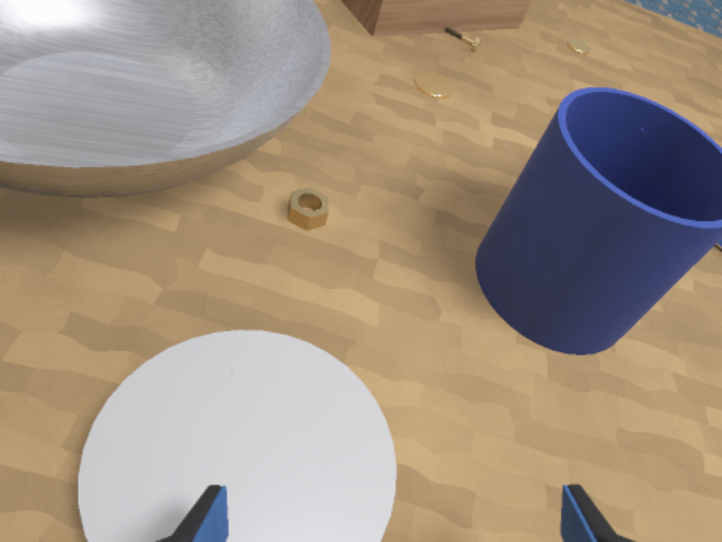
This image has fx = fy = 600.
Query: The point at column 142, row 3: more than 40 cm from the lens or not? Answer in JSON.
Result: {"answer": false}
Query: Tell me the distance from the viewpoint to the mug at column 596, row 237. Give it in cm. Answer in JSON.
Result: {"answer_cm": 20.3}
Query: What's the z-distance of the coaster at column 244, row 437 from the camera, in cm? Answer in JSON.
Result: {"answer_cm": 19.1}
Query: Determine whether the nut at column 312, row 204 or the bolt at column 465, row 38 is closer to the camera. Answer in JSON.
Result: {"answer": "nut"}
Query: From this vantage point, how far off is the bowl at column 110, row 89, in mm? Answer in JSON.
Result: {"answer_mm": 278}
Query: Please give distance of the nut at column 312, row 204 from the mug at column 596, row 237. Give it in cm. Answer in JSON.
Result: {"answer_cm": 12.1}
